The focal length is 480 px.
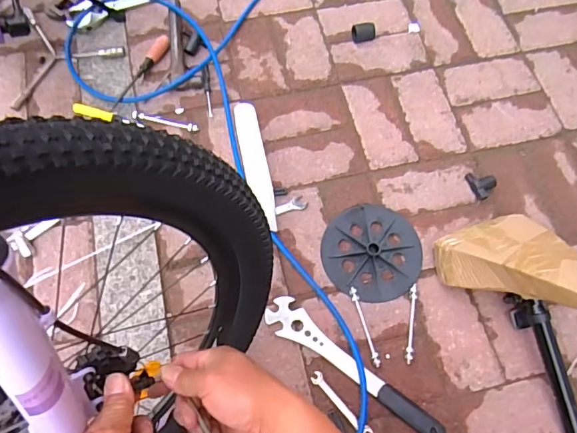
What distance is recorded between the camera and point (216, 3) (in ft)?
3.409

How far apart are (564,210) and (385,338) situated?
41.8 cm

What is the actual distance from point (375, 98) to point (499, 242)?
0.386 metres

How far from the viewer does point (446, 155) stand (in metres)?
0.901

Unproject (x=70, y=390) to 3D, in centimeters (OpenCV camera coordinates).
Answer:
(-17.4, 13.9, 38.2)

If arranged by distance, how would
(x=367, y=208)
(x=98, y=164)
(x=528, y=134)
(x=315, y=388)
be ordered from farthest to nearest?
(x=528, y=134) → (x=367, y=208) → (x=315, y=388) → (x=98, y=164)

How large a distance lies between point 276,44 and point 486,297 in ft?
2.097

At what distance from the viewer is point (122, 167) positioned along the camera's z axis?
1.117 ft

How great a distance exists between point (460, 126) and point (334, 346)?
49.5 centimetres

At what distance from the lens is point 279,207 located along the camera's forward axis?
84.9 cm

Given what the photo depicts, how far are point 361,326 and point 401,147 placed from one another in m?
0.352

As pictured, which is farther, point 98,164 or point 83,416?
point 83,416

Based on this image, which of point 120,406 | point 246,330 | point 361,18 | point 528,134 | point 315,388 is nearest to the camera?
point 120,406

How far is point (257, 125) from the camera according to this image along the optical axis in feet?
2.904

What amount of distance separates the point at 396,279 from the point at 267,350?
0.242 meters

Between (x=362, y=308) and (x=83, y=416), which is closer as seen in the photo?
(x=83, y=416)

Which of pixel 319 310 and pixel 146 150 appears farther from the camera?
pixel 319 310

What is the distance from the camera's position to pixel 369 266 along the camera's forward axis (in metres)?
0.802

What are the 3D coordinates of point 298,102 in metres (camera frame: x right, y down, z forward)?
(0.019, -0.225, 0.942)

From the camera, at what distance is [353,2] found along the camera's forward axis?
3.453ft

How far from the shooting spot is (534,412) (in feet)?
2.348

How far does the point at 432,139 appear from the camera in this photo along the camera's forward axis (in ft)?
2.997

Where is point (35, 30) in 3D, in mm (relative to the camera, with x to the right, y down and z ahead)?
(-515, -378, 973)
